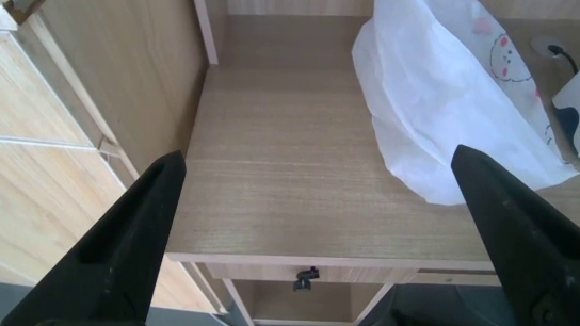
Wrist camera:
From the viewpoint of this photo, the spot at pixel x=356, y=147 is 49.5 cm away.
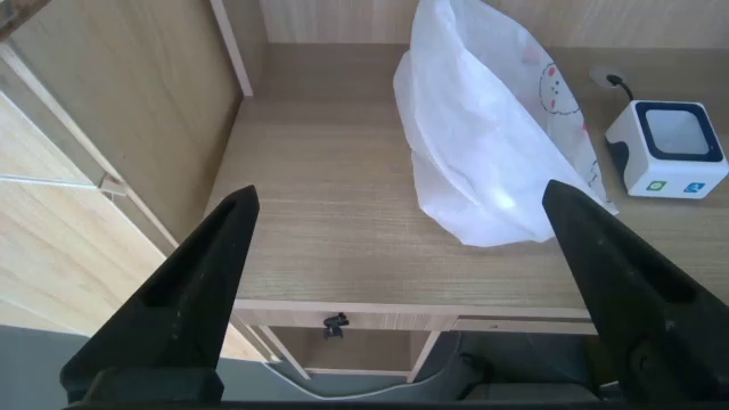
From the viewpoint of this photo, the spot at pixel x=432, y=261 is 43.3 cm away.
